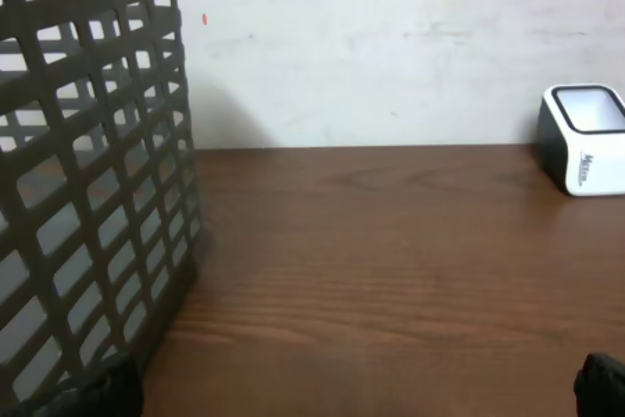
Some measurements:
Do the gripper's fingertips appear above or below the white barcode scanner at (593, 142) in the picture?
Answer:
below
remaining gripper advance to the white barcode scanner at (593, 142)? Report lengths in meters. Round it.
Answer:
0.38
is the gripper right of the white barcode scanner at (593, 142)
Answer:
nope
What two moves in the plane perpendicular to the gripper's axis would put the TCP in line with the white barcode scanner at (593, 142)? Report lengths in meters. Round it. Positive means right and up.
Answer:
0.24, -0.06
